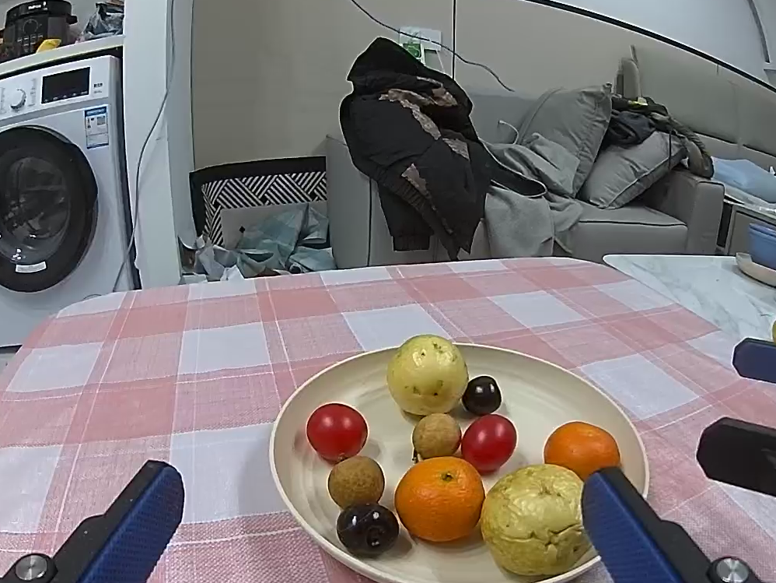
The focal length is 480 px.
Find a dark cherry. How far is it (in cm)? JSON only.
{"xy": [365, 528], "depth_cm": 18.5}
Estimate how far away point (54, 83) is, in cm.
93.8
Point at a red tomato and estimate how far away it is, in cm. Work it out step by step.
Pixel: (336, 427)
Endpoints: (316, 451), (357, 411)
Size in pixels = √((357 - 316)² + (451 - 411)²) = 57 px
True size ≈ 3.0 cm
Depth = focal length × true size / size in pixels = 480 × 3.0 / 57 = 25.3 cm
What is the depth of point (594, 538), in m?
0.098
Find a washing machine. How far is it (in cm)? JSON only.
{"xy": [33, 142], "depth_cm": 96.4}
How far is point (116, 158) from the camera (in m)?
1.103
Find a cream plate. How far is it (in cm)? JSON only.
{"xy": [543, 395], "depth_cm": 29.8}
